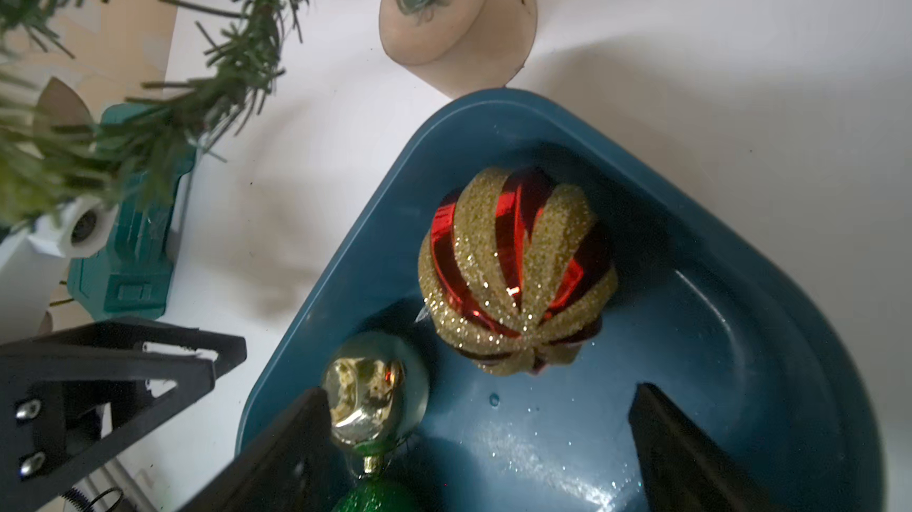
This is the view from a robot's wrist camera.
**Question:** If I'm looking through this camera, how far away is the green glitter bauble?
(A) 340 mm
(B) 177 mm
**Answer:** B

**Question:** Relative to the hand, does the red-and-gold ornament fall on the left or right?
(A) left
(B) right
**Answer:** B

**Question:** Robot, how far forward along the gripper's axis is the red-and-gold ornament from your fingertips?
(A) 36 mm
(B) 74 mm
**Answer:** A

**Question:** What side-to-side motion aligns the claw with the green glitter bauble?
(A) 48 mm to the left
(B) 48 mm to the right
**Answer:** A

